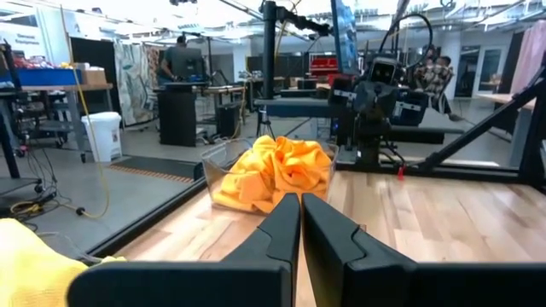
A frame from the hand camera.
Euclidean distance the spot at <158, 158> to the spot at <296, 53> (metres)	3.64
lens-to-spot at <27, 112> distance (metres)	3.66
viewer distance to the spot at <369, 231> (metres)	0.46
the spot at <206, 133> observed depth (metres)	4.60
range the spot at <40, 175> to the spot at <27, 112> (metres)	1.30
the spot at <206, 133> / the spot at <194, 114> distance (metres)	0.52
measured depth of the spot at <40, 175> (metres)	2.97
